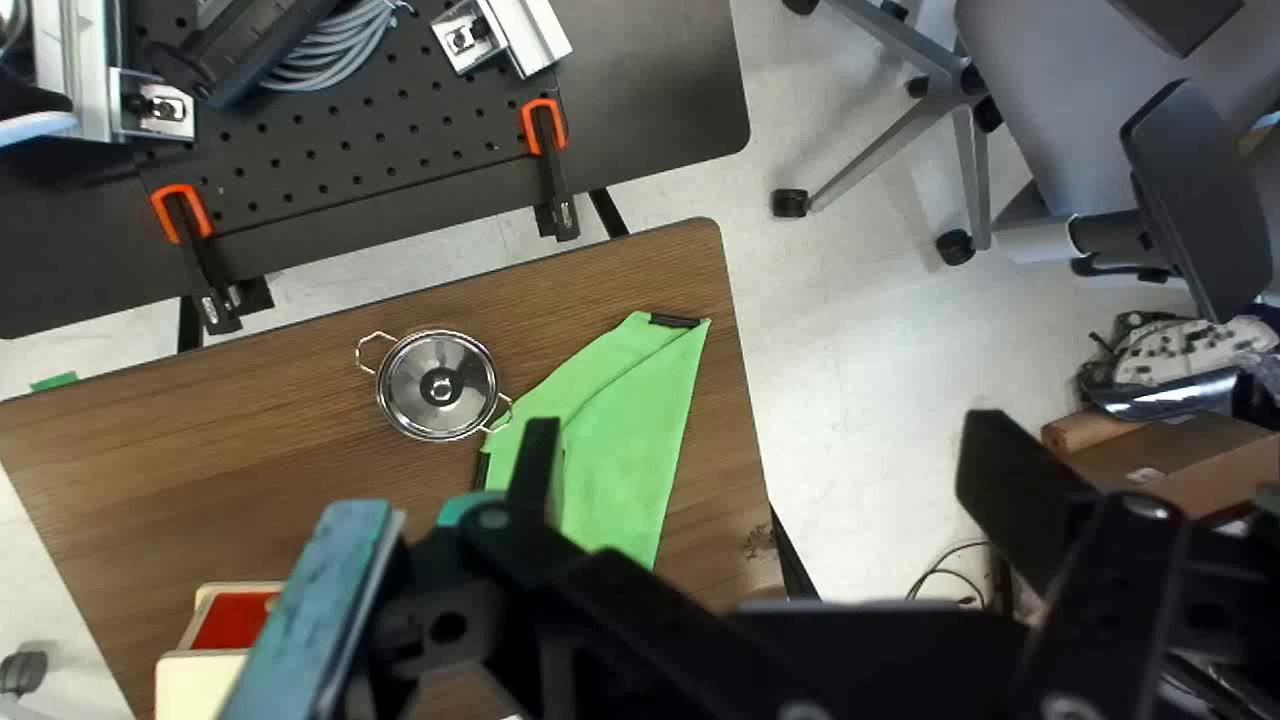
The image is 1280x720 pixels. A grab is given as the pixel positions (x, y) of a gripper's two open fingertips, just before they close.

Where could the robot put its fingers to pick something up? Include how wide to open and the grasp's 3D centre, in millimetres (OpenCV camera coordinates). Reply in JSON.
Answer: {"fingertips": [[175, 267], [226, 253]], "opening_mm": 35, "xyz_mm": [-323, -75, 540]}

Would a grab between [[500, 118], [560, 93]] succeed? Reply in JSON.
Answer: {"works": false, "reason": "off_balance"}

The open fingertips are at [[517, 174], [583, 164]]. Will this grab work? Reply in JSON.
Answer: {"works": true}

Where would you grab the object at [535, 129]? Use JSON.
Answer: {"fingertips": [[528, 177], [572, 167]]}

